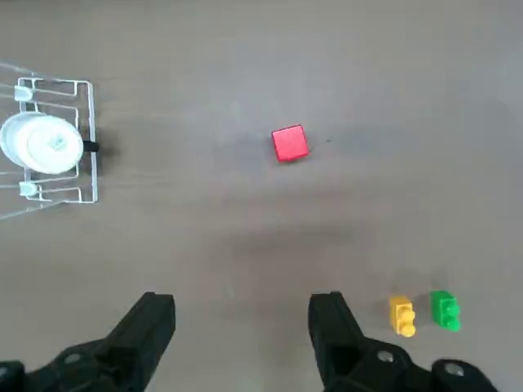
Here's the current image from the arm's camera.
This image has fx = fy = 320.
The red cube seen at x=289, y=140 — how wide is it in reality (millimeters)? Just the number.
49
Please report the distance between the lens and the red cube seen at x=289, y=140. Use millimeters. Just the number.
493
